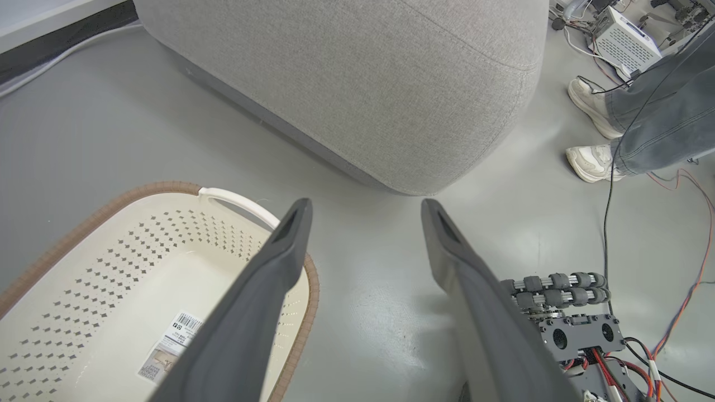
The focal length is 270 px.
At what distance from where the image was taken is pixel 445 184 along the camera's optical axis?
36.3cm

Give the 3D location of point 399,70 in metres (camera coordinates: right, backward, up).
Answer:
(0.041, -0.262, 0.117)

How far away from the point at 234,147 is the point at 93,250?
23.6cm

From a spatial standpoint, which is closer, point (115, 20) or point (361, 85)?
point (361, 85)

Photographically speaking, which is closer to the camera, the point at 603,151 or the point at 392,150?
the point at 392,150

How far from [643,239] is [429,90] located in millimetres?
827

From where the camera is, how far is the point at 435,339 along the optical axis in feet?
1.355

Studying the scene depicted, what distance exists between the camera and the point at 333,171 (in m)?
0.474

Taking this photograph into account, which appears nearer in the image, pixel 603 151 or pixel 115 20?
pixel 115 20

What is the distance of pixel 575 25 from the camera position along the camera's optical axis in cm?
118.2

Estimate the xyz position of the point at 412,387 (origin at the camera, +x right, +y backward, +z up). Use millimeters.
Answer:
(78, -374, -272)

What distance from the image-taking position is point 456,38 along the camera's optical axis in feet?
0.795

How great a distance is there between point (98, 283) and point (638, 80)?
3.873 feet

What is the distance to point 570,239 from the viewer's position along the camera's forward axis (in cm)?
59.8

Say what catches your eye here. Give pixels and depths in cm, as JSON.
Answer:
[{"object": "white box", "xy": [623, 42], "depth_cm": 105.7}, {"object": "seat", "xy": [358, 73], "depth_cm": 27.7}, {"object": "basket", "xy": [111, 268], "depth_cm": 26.1}]

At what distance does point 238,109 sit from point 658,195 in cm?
120.8

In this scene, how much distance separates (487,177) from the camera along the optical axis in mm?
599

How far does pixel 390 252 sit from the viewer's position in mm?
448
